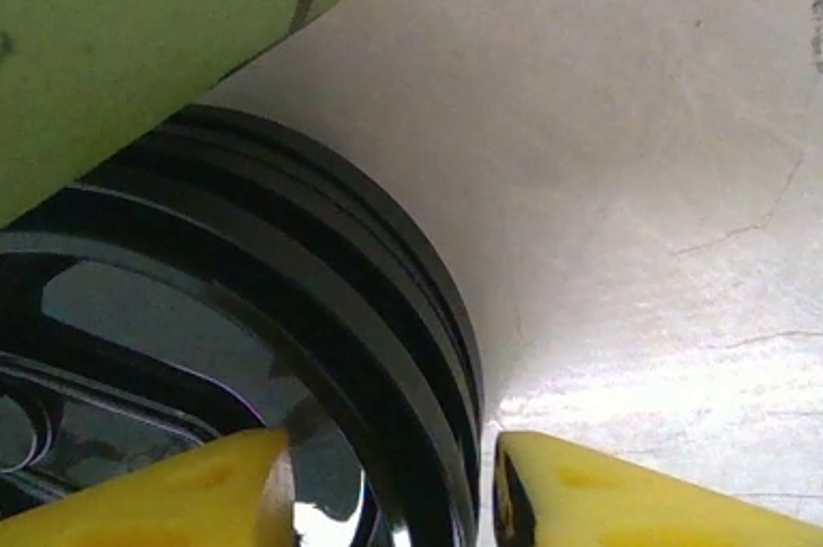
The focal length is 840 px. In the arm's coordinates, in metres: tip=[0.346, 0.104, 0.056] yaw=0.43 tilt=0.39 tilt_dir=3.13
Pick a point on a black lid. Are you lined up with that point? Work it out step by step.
Black lid: pixel (225, 280)
Spot straight below the gripper: (392, 473)
Gap right in the picture ≈ -0.016 m
Gap up in the picture ≈ 0.024 m
Picture right, in the arm's axes = (cos(yaw), sin(yaw)) = (cos(0.43), sin(0.43)) = (0.909, 0.417)
Picture up, in the arm's axes = (-sin(yaw), cos(yaw)) = (-0.417, 0.909)
Move = gap right · picture right + gap up · picture up = -0.016 · (0.909, 0.417) + 0.024 · (-0.417, 0.909) = (-0.025, 0.015) m
Goal = tip + move = (0.346, 0.104) + (-0.025, 0.015) = (0.321, 0.119) m
Distance to move = √((-0.025)² + 0.015²) = 0.029 m
Lined up (within 0.02 m)? 0.029 ≥ 0.02, so no
